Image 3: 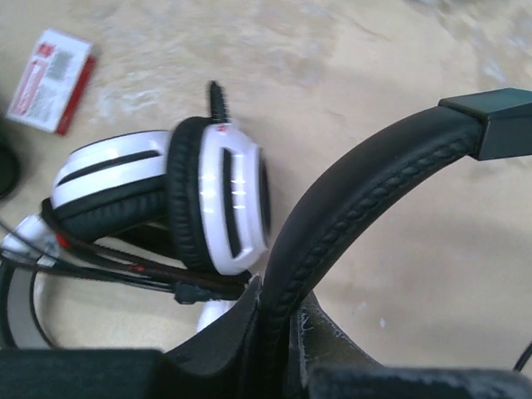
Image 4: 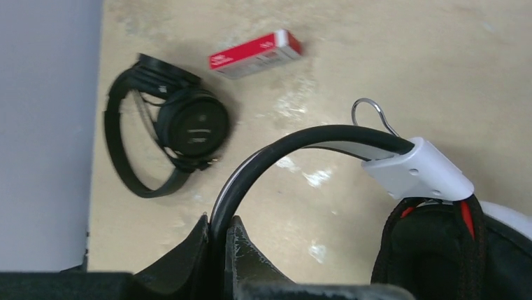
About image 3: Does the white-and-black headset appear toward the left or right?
Left.

